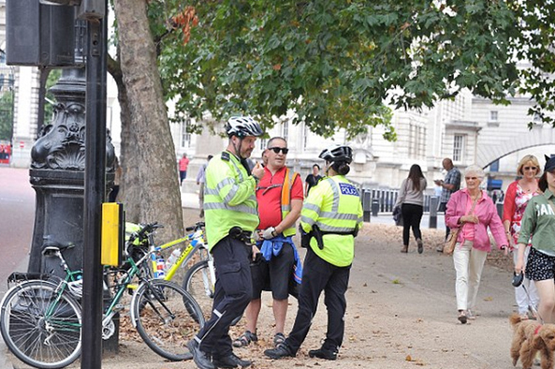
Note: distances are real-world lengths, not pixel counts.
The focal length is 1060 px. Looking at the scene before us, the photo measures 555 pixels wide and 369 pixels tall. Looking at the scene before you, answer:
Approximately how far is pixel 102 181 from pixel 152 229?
13.3 ft

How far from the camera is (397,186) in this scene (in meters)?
62.7

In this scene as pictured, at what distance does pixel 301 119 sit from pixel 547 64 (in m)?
6.74

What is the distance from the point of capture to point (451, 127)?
78182 mm

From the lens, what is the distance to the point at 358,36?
17015 millimetres

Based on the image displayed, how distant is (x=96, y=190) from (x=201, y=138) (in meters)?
43.6

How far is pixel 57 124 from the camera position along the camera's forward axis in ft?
29.5

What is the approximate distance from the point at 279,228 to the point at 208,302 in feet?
7.83

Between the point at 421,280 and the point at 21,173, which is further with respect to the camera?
the point at 21,173

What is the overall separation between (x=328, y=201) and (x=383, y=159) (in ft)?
186

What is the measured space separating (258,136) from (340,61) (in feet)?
29.1

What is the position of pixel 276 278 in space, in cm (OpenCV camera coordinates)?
(-1, 81, 916)

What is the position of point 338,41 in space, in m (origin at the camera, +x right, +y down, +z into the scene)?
(0.94, -2.21, 16.39)

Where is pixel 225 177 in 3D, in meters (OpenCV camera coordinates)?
(-0.38, -0.05, 7.66)

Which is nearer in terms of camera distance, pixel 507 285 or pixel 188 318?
pixel 188 318

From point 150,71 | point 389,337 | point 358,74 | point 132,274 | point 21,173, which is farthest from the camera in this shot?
point 21,173

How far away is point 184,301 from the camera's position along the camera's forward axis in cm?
856

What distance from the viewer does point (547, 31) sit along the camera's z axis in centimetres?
2300

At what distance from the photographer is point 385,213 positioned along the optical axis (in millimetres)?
42936

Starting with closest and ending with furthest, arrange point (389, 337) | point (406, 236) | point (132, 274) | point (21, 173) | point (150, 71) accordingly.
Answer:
point (132, 274), point (389, 337), point (150, 71), point (406, 236), point (21, 173)

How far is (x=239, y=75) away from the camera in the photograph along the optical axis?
1884cm

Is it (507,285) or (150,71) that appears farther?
(507,285)

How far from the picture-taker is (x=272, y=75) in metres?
17.2
